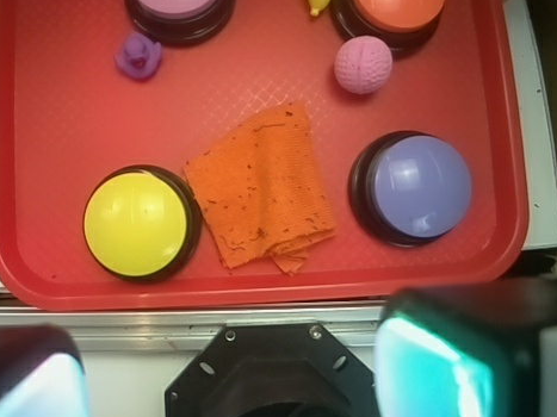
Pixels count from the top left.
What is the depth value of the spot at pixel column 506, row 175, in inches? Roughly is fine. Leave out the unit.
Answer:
12
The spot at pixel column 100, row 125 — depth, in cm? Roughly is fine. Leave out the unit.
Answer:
29
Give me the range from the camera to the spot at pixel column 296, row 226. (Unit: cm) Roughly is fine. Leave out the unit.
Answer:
28
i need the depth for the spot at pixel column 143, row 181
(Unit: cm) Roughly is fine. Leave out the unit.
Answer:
25
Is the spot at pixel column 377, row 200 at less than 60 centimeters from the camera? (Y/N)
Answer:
Y
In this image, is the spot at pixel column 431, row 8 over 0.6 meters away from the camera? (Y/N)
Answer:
N
